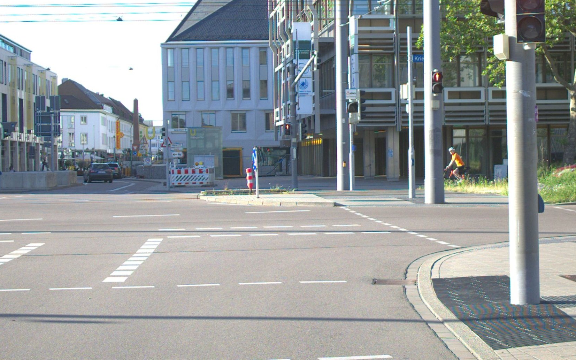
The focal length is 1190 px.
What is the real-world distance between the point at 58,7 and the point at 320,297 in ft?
75.9

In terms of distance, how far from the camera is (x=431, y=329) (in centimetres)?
1016

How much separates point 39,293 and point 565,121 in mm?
57156

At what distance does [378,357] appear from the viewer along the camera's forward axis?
345 inches

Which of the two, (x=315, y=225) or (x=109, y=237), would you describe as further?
(x=315, y=225)

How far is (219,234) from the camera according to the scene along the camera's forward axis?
21218 millimetres

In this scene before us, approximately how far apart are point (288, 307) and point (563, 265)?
195 inches

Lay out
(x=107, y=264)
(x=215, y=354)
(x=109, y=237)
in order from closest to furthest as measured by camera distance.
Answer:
(x=215, y=354), (x=107, y=264), (x=109, y=237)

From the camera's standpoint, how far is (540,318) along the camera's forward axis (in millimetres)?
10833

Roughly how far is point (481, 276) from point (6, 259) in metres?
6.74

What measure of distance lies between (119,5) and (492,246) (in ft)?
59.7

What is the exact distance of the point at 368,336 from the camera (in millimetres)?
9713

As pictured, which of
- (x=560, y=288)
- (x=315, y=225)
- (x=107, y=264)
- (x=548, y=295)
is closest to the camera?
(x=548, y=295)

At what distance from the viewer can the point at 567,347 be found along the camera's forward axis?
29.6 ft

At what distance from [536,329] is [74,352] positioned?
12.7 ft

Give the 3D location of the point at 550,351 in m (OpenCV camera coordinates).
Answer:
(1.96, 1.27, 8.92)

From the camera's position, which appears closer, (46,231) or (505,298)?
(505,298)

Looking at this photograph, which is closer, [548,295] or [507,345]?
[507,345]

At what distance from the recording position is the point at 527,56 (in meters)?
67.9

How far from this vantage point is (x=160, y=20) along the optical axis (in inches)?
1459

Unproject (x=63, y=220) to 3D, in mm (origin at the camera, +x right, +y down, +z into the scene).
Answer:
(-4766, 854, 25380)

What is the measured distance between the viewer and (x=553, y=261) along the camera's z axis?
51.4 ft

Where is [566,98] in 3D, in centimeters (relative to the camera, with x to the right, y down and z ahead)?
(1556, -454, 6677)
